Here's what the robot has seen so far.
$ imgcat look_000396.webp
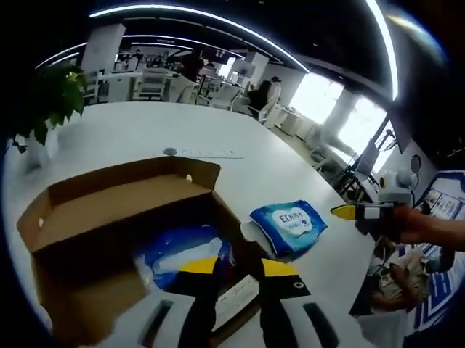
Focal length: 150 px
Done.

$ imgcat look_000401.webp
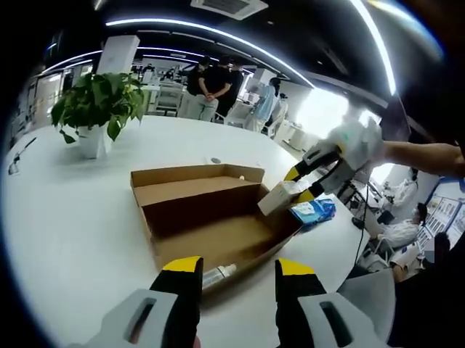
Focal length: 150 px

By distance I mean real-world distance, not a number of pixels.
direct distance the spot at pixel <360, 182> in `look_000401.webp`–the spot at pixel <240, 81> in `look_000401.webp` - 2.22 m
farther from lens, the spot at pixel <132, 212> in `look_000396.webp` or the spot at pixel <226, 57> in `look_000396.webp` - The spot at pixel <226, 57> in `look_000396.webp`
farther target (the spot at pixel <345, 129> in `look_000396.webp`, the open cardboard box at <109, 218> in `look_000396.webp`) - The spot at pixel <345, 129> in `look_000396.webp`
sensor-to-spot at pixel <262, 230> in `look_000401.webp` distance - 0.38 m
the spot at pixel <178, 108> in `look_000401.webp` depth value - 2.51 m
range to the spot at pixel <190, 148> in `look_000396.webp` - 0.44 m
